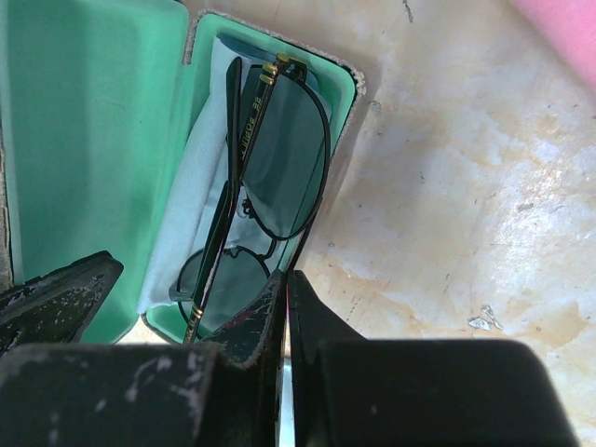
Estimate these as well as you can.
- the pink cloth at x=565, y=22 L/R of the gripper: Right.
